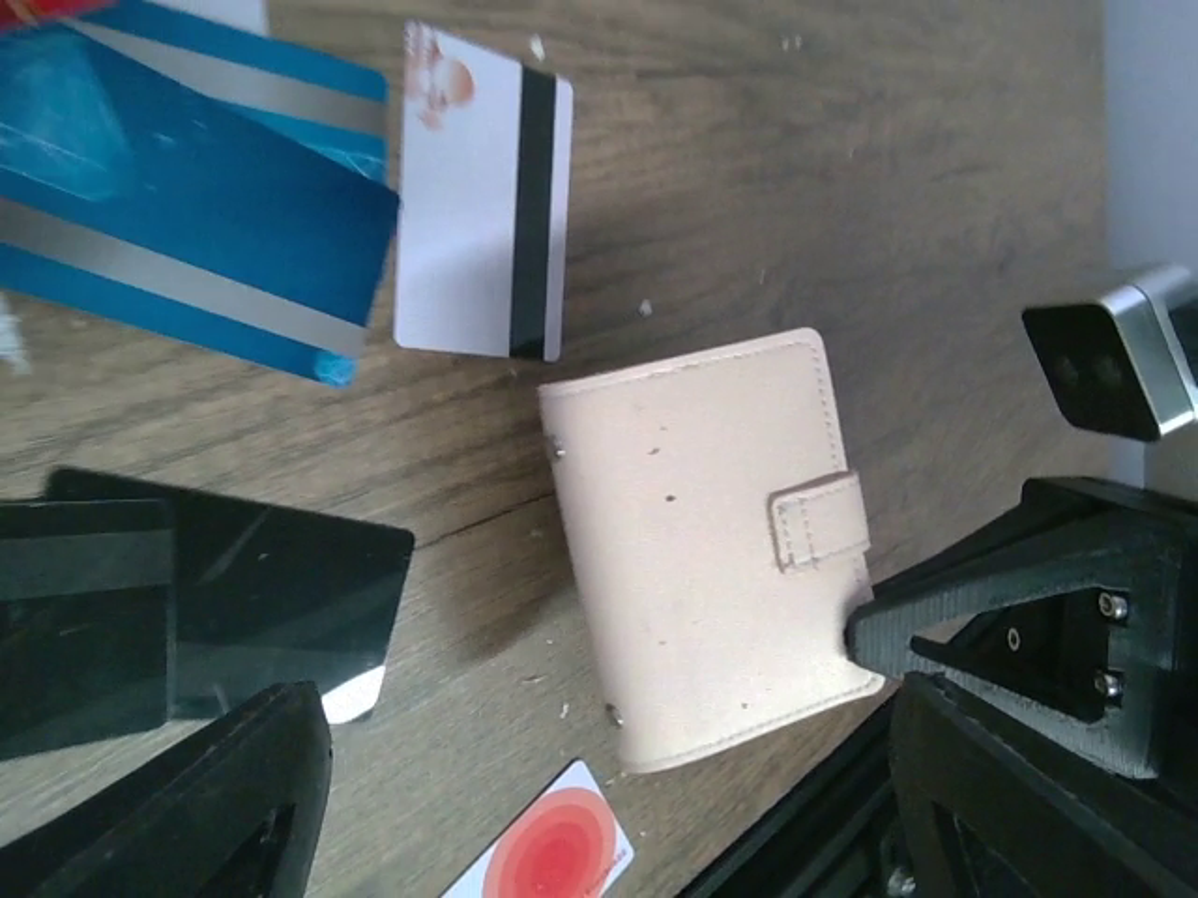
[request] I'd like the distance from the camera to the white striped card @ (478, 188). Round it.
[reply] 21 cm, roughly.
